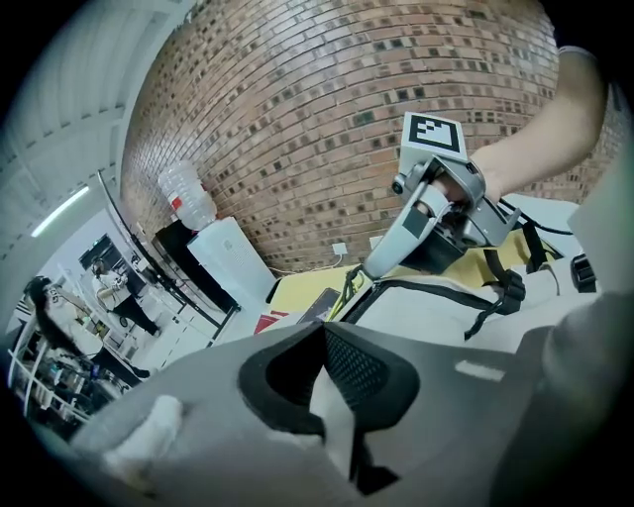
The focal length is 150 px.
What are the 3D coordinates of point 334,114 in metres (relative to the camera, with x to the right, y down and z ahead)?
(0.071, -0.595, 0.523)

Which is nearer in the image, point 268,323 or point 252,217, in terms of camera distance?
point 268,323

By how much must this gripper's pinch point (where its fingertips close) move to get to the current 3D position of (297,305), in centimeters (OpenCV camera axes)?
(-4.7, 5.4, 16.4)

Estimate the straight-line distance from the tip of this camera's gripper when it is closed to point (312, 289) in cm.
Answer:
18.8

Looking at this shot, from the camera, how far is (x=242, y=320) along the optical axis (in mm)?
1256

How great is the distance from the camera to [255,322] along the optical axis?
1185mm

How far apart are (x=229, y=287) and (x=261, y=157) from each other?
902mm

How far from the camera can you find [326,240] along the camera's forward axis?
98.1cm

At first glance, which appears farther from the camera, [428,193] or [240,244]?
[240,244]

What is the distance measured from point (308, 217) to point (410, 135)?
2.646 ft

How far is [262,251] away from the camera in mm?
1224

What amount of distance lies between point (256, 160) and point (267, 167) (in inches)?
3.38

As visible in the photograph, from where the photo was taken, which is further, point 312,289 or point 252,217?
point 252,217

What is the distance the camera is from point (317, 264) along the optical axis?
115.3cm

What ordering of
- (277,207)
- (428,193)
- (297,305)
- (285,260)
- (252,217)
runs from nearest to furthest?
(428,193)
(297,305)
(277,207)
(252,217)
(285,260)

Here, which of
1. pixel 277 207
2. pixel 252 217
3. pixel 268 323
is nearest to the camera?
pixel 268 323

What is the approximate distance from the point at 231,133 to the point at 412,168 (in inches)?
38.98

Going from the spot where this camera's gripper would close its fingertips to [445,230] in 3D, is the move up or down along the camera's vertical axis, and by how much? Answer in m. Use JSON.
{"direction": "up", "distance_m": 0.077}

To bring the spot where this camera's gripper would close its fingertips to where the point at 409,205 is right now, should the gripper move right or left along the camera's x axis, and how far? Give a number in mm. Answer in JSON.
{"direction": "right", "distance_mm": 76}

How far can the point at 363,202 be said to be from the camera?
75.8 centimetres

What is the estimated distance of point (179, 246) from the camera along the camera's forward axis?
1.03 m

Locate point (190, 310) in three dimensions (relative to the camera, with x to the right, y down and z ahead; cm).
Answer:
(-185.8, 89.4, 169.9)

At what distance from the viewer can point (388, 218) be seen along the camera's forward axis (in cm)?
77.2

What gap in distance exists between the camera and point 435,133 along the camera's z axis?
0.11 metres

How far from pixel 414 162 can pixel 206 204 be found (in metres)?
1.06

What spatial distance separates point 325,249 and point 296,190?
0.43m

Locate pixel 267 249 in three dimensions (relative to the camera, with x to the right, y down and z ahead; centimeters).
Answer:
(-41.2, -0.3, 118.9)
